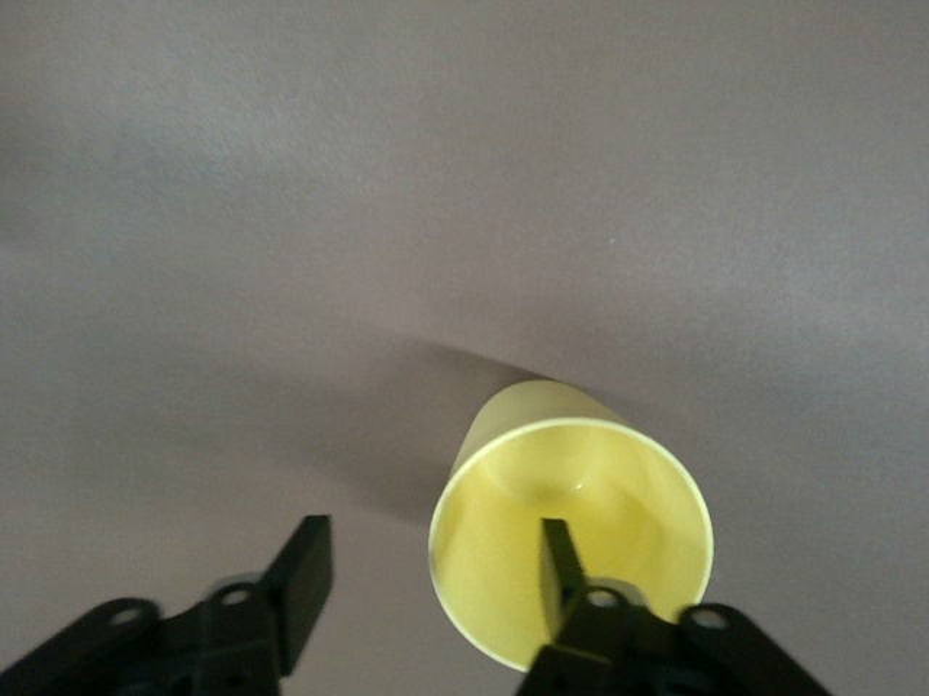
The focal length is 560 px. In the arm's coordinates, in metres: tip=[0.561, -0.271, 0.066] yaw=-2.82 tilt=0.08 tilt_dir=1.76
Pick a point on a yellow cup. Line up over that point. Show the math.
Yellow cup: pixel (546, 453)
Spot straight below the gripper: (433, 566)
Offset right in the image: about 0.041 m
Offset up in the image: about 0.012 m
Image right, in the arm's axes = (cos(yaw), sin(yaw)) = (cos(-2.82), sin(-2.82)) = (-0.949, -0.316)
Image up, in the arm's axes = (-sin(yaw), cos(yaw)) = (0.316, -0.949)
Move = offset right * image right + offset up * image up = 0.041 * (-0.949, -0.316) + 0.012 * (0.316, -0.949) = (-0.035, -0.024) m
Target = tip + move = (0.561, -0.271) + (-0.035, -0.024) = (0.526, -0.295) m
Length of the move = sqrt((-0.035)^2 + (-0.024)^2) = 0.042 m
Lined up before the move (within 0.02 m)? 0.042 >= 0.02, so no
